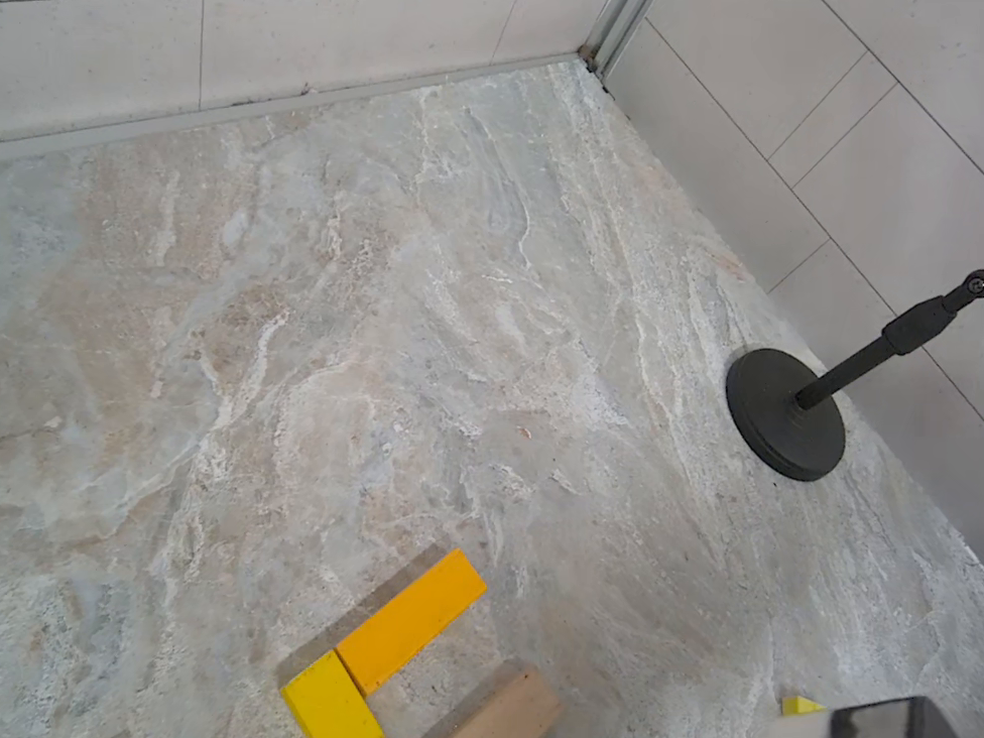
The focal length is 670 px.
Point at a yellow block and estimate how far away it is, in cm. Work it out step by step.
Pixel: (438, 598)
Opposite edges: (350, 672), (474, 569)
Size in the image = sqrt((474 - 350)^2 + (672 - 569)^2) = 161 px
True size ≈ 8.6 cm
Depth = focal length * true size / size in the image = 670 * 8.6 / 161 = 35.8 cm
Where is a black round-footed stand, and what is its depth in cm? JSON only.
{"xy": [780, 400], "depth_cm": 56.4}
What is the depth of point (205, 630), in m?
0.34
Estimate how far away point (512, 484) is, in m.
0.44
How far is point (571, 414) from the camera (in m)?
0.49
